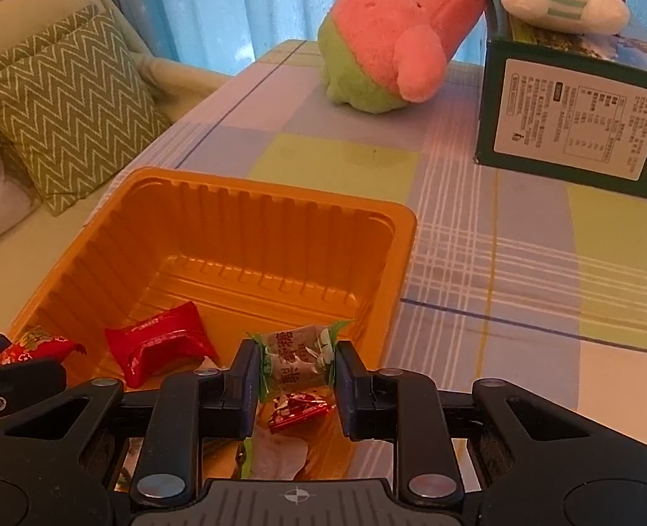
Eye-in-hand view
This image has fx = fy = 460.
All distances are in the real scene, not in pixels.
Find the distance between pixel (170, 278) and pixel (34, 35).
They're about 963 millimetres apart.
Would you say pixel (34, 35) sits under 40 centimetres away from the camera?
no
